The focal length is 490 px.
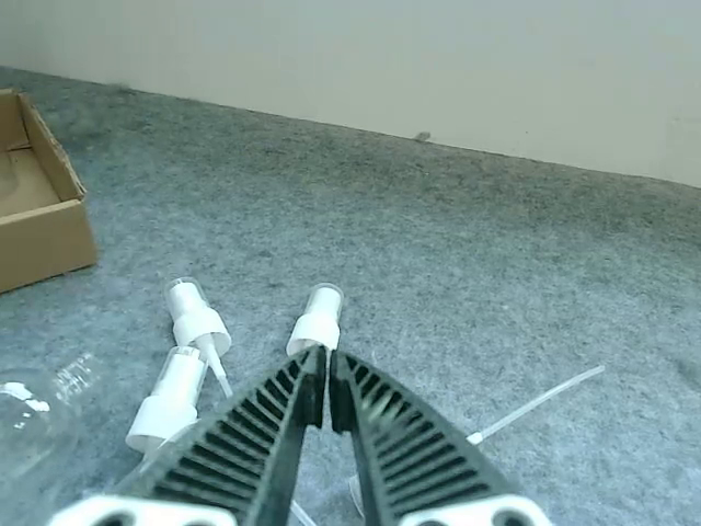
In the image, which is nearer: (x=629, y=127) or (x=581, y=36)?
(x=581, y=36)

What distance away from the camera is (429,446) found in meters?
0.092

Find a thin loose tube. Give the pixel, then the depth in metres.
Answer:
(535, 402), 0.237 metres

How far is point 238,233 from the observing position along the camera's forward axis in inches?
12.09

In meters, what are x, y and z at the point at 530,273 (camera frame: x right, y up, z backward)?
(0.106, -0.006, -0.311)

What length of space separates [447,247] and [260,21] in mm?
234

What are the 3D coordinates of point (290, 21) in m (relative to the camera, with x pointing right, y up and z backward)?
(-0.056, 0.189, -0.385)

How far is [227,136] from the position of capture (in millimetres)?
395

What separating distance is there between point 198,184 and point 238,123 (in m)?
0.095

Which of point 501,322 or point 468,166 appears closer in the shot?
point 501,322

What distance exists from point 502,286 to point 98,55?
1.262 feet

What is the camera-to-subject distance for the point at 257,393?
0.356ft

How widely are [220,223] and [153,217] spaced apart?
0.134ft

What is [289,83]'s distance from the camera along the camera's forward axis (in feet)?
1.362

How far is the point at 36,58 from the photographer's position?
431 mm

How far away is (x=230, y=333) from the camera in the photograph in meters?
0.247

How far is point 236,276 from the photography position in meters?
0.278

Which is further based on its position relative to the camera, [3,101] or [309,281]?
[3,101]
